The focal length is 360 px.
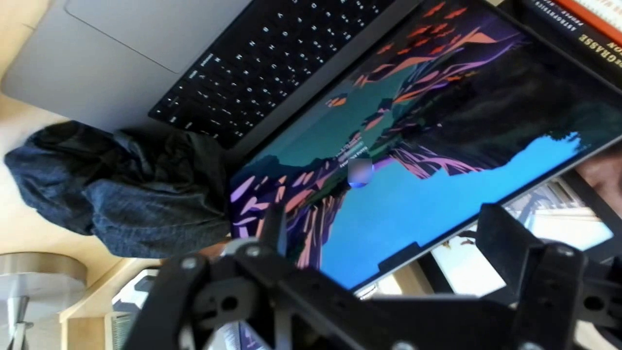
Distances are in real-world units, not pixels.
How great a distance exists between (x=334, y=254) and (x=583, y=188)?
0.940 feet

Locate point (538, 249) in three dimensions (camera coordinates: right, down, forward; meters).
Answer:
(0.078, 0.026, 0.124)

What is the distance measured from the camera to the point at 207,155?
0.379 meters

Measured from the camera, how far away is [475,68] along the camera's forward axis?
294 millimetres

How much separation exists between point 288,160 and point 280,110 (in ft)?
0.215

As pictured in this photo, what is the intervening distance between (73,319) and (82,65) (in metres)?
0.506

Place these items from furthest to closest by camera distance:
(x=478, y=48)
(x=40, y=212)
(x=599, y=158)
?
(x=599, y=158), (x=40, y=212), (x=478, y=48)

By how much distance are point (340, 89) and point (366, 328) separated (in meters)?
0.350

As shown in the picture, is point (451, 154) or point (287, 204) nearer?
point (451, 154)

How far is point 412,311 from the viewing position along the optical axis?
0.300 ft

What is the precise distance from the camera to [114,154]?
1.176 ft

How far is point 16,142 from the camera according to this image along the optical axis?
0.340 m

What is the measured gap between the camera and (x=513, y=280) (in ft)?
0.438

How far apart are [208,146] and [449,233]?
0.260 meters

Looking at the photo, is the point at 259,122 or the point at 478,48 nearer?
the point at 478,48

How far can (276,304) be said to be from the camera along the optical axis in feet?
0.313

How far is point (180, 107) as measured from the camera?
0.365 m

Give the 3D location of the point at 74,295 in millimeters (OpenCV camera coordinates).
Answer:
(-348, 174, 518)

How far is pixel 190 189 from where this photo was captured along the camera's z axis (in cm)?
35.1

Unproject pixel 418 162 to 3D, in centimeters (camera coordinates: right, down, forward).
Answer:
(8.5, -1.1, 28.9)

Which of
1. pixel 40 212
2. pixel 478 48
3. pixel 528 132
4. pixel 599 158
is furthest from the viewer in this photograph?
pixel 599 158
